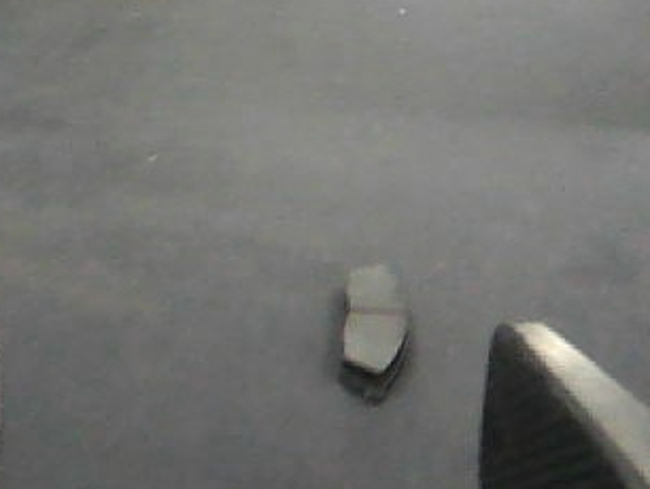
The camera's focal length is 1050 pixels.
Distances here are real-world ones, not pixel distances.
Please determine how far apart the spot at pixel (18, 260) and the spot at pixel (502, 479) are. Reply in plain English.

Measured in 3D, the distance from the spot at pixel (18, 260) to the spot at pixel (502, 479) is 55.8 cm.

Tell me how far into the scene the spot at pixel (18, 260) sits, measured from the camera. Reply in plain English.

The spot at pixel (18, 260) sits 63.7 cm from the camera.

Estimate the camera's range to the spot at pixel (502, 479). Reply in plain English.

The range from the camera to the spot at pixel (502, 479) is 11.9 cm.

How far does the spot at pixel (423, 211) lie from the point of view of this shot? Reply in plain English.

The depth of the spot at pixel (423, 211) is 71.2 cm.

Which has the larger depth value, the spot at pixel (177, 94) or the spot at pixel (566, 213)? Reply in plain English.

Between the spot at pixel (177, 94) and the spot at pixel (566, 213), the greater distance from the camera belongs to the spot at pixel (177, 94).

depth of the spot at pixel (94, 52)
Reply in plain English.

The spot at pixel (94, 52) lies at roughly 94.6 cm from the camera.

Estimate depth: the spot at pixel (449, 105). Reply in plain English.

The range from the camera to the spot at pixel (449, 105) is 87.5 cm.

